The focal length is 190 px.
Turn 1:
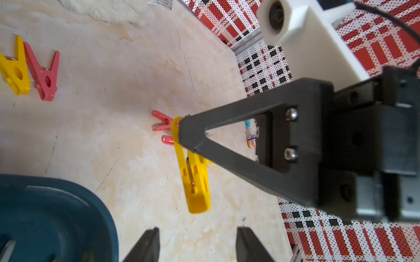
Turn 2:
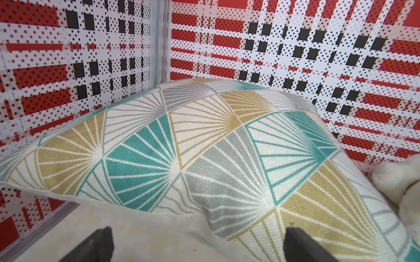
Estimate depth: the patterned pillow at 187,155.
About 16.0 centimeters.

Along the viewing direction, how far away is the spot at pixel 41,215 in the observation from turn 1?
About 13.9 centimeters.

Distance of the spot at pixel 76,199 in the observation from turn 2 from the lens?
About 18.2 centimeters.

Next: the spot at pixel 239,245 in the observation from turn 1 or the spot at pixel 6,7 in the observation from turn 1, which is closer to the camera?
The spot at pixel 239,245 in the observation from turn 1.

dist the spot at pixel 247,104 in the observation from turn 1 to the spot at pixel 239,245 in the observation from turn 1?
About 6.7 centimeters.

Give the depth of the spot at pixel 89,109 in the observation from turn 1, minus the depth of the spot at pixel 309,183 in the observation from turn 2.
5.7 centimeters.

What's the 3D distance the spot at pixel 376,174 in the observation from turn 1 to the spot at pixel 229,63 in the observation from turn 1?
About 63.1 centimeters.

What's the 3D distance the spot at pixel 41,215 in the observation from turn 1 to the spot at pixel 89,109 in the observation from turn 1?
About 11.2 centimeters.

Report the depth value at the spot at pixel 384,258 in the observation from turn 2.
About 12.7 centimeters.

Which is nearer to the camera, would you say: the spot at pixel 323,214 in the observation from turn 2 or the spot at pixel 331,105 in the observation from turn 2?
The spot at pixel 323,214 in the observation from turn 2.

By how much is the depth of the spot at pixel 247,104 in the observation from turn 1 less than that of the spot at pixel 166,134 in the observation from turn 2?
7.1 centimeters.

